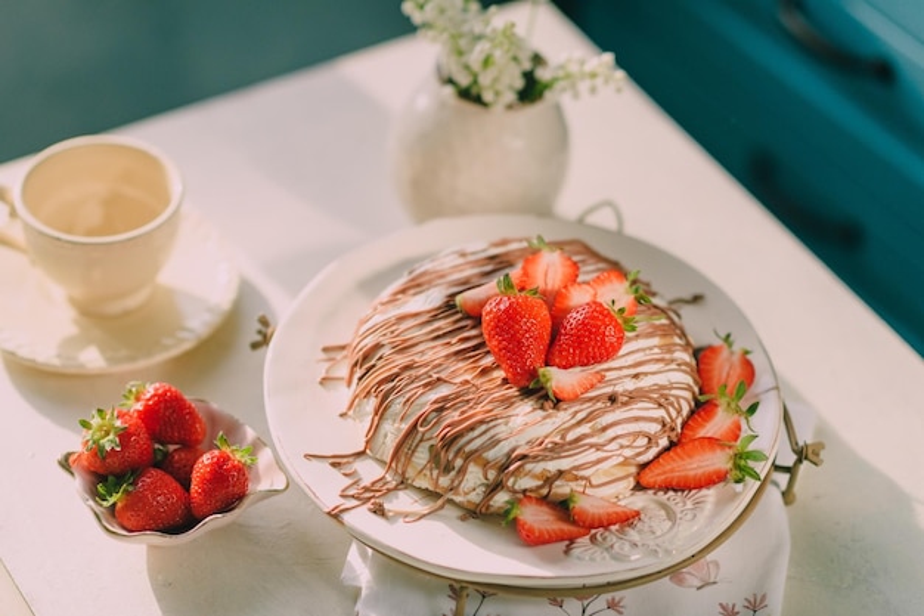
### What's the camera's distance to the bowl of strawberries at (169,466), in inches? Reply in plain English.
It's 35.8 in away.

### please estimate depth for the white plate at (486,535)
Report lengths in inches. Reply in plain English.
It's about 34.2 in away.

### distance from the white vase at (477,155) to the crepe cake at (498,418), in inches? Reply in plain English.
About 9.1 in.

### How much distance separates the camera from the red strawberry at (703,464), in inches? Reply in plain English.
The camera is 34.7 in from the red strawberry at (703,464).

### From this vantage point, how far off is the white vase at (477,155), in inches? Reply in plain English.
That's 41.5 in.

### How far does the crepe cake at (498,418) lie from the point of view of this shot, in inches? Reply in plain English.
The crepe cake at (498,418) sits about 34.5 in away.

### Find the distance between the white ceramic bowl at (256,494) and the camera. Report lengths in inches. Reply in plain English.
Looks like 35.3 in.

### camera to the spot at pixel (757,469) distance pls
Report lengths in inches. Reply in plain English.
The depth is 35.1 in.

